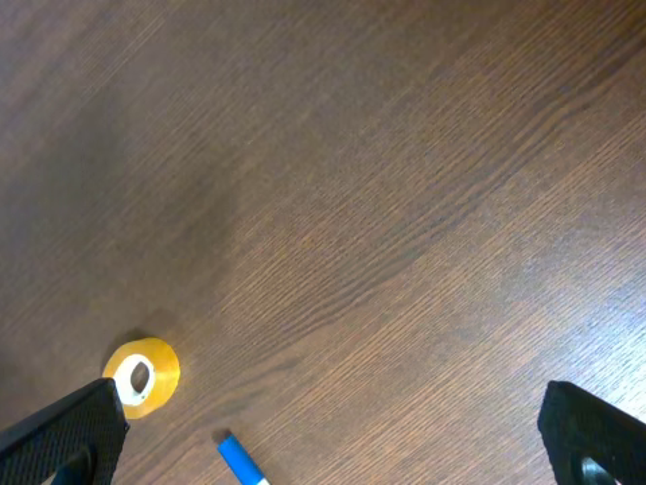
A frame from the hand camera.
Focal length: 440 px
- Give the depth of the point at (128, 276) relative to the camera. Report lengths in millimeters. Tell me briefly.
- The estimated depth of the point at (128, 276) from the camera is 350 mm.
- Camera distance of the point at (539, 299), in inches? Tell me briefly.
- Looking through the camera, the point at (539, 299) is about 11.3 in away.
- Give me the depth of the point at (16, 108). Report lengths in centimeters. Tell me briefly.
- The camera is separated from the point at (16, 108) by 38.3 cm.
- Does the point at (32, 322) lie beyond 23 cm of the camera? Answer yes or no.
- Yes.
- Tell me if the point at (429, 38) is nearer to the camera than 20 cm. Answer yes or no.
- No.
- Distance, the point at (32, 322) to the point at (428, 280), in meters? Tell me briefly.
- The Euclidean distance from the point at (32, 322) to the point at (428, 280) measures 0.323 m.
